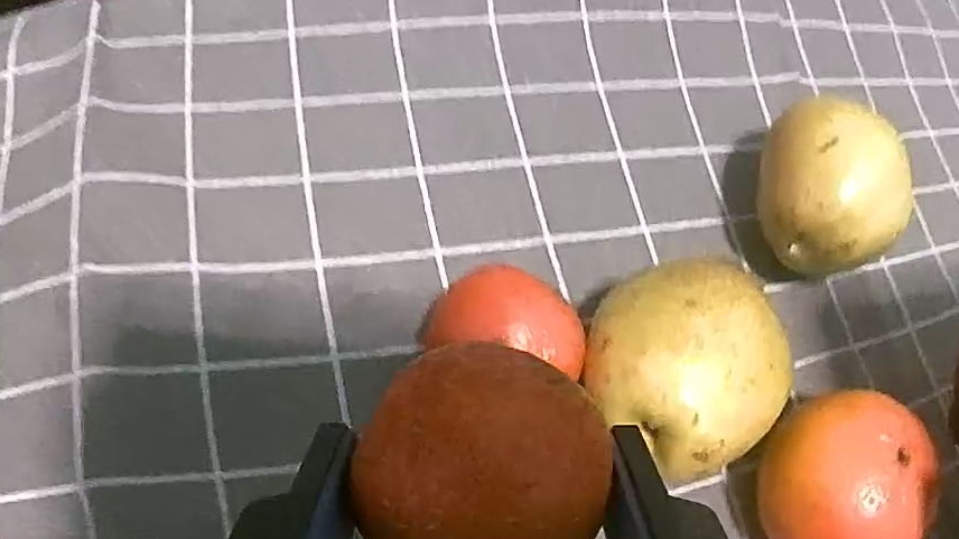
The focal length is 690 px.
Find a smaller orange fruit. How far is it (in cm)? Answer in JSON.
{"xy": [493, 303], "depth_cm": 18.8}
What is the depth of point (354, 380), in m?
0.206
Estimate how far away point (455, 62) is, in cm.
26.4
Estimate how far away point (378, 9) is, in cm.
26.0
